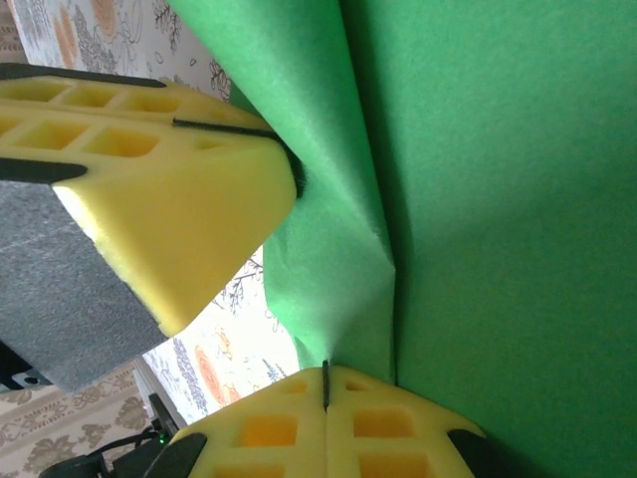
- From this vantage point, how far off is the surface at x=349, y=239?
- About 2.9 in.
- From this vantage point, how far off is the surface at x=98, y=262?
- About 2.5 in.
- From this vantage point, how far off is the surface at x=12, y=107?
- About 2.8 in.
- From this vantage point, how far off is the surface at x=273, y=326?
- About 4.8 in.
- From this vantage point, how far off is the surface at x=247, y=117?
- About 3.2 in.
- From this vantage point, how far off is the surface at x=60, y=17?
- About 9.9 in.
